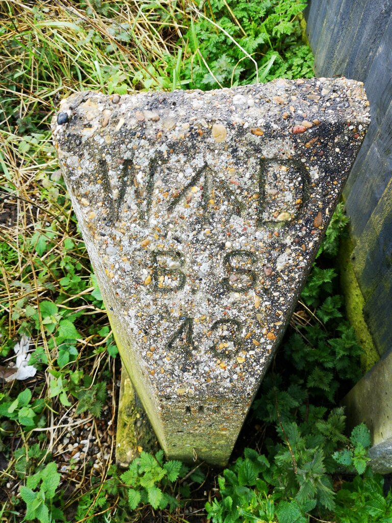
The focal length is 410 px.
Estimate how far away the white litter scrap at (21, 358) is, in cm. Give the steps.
Edge pixels: (23, 334), (11, 381)
Real size ≈ 7.5 cm
Size in pixels = √((23 - 11)² + (381 - 334)²) = 49 px
Depth = focal length × real size / size in pixels = 410 × 7.5 / 49 = 62.8 cm
